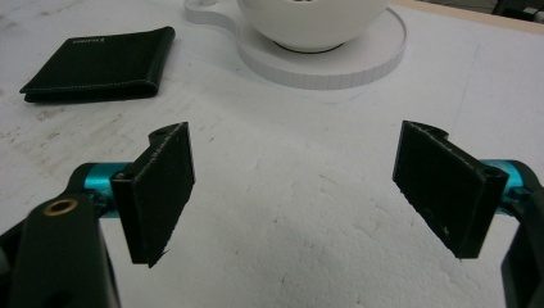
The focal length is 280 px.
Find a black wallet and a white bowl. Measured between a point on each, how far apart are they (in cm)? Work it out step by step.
Black wallet: at (99, 62), depth ≈ 25.2 cm
White bowl: at (312, 22), depth ≈ 20.0 cm
Gap across the image ≈ 18.7 cm
Depth gap = 25.2 - 20.0 = 5.2 cm
Distance = √(gap across the image² + depth gap²) = √(18.7² + 5.2²) = 19.4 cm
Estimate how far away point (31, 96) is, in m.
0.241
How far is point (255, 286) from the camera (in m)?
0.141
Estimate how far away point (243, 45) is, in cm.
26.1
